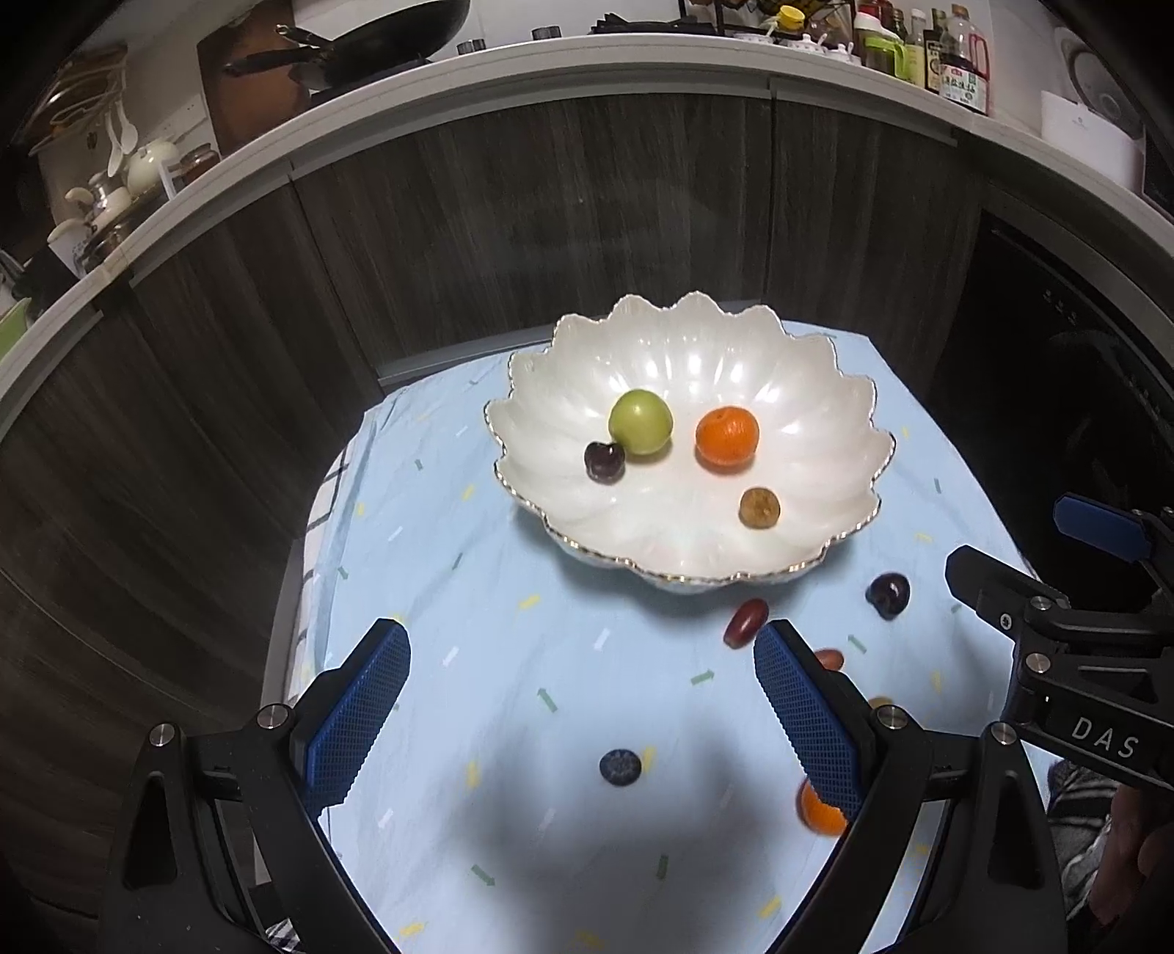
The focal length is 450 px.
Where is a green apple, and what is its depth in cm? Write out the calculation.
Location: (642, 419)
Endpoints: (618, 400), (664, 444)
Size in the image = √((664 − 618)² + (444 − 400)²) = 64 px
True size ≈ 4.6 cm
Depth = focal length × true size ÷ size in the image = 450 × 4.6 ÷ 64 = 32.3 cm
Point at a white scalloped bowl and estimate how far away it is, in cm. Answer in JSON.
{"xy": [666, 521], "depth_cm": 30.9}
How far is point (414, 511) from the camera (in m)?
0.344
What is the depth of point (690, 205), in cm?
47.3
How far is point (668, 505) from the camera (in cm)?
31.6
